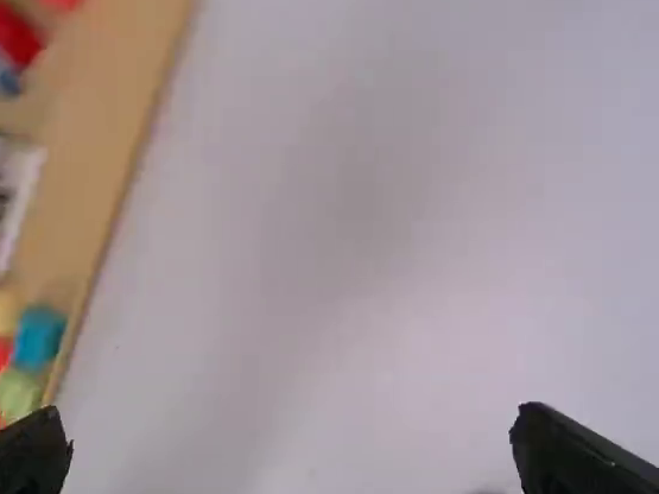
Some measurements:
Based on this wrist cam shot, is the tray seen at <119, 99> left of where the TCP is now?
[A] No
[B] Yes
[B]
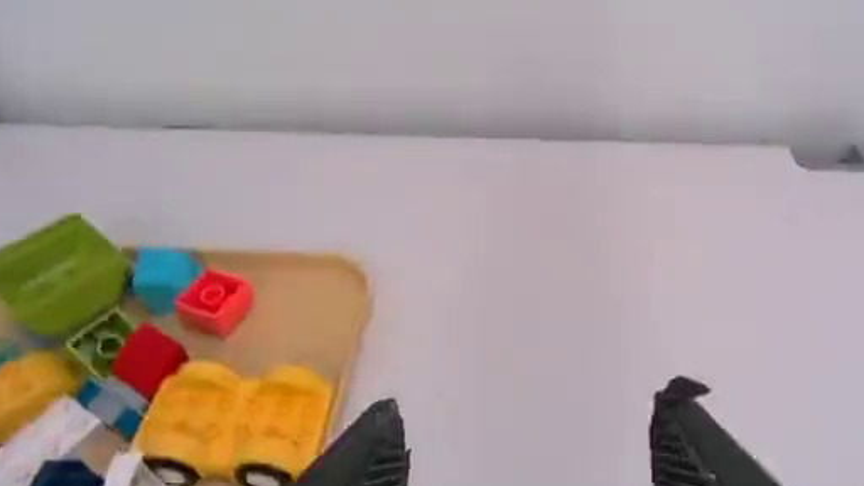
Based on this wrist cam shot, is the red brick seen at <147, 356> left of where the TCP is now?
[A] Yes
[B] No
[A]
